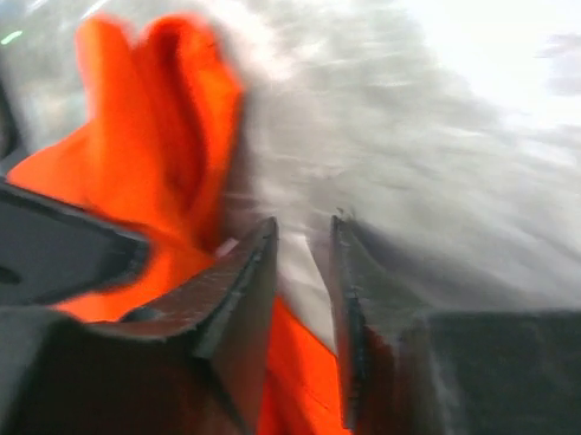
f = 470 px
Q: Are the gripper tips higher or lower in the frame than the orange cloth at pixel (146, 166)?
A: lower
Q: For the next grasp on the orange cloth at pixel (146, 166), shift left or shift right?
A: left
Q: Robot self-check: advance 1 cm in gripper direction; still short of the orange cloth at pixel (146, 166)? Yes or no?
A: yes
